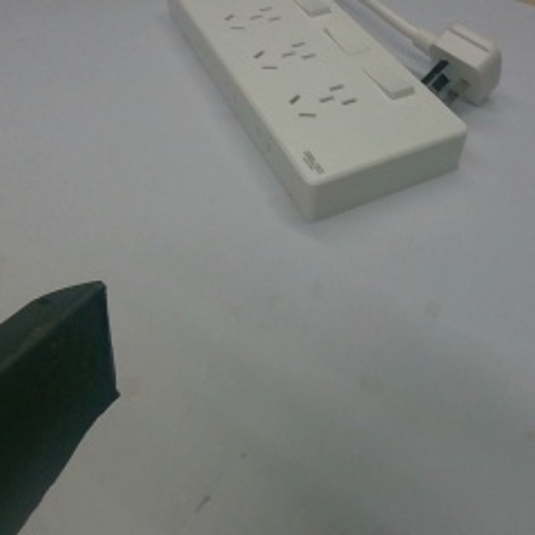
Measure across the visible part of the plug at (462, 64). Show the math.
Physical span ≈ 3.4 cm
Endpoints: (433, 64), (500, 64)
Span in pixels = 500 - 433 = 67 px
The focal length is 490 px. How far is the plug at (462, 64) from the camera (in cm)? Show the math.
Distance = focal length * physical span / span in pixels = 490 * 3.4 / 67 = 24.9 cm
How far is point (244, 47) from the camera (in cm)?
26.6
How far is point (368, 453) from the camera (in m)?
0.165
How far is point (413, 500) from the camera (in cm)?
15.6
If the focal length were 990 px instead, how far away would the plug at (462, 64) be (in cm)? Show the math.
Distance = focal length * physical span / span in pixels = 990 * 3.4 / 67 = 50.2 cm
